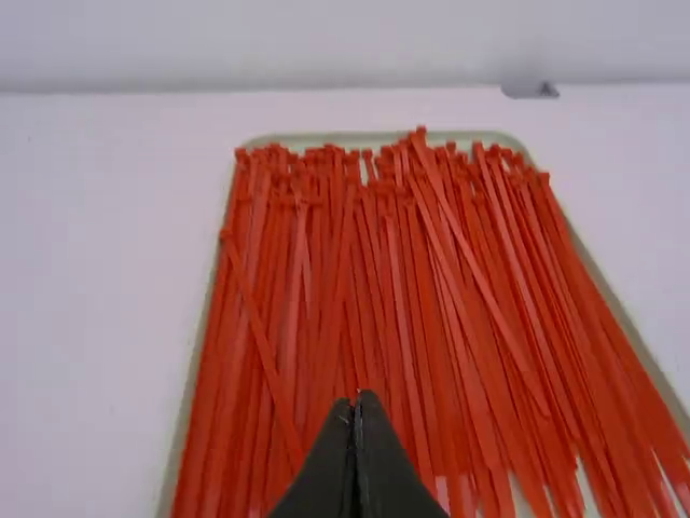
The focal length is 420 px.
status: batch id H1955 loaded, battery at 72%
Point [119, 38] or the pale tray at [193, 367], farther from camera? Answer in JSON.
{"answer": "point [119, 38]"}

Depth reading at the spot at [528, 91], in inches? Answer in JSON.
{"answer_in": 20.4}

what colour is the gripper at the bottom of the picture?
black

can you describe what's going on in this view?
a shallow pale tray sits on a white surface, filled with lots of long thin red strips that look like cable ties. most run lengthwise, with a few lying at an angle across the others. the dark tips of a gripper poke in from the bottom edge.

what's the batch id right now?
the batch id is H1955.

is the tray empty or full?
full

